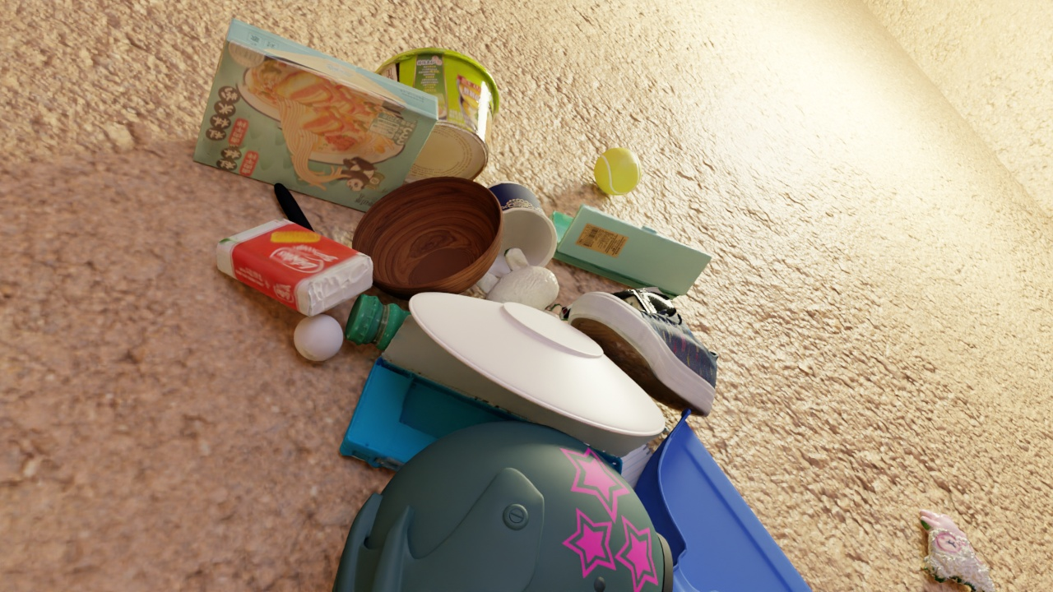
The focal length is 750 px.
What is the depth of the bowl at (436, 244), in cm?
73.9
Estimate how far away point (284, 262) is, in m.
0.629
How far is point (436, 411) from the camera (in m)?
0.576
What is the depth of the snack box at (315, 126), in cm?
72.0
